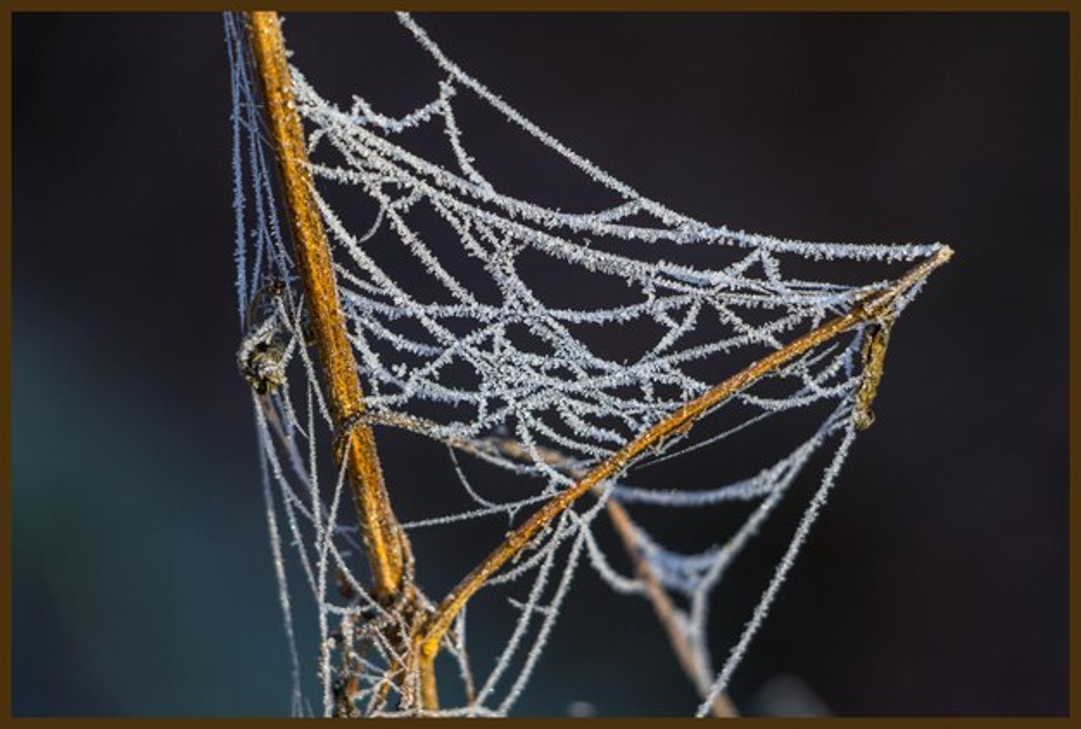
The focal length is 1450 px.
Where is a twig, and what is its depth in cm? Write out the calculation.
Pixel: (325, 308)
Edges: (258, 12), (392, 593)
Apparent size = sqrt((392 - 258)^2 + (593 - 12)^2) = 596 px
Real size: about 6.2 cm
Distance from the camera = focal length * real size / apparent size = 1450 * 6.2 / 596 = 15.1 cm
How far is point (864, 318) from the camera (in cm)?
15.3
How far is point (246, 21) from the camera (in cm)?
14.3
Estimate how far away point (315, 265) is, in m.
0.148
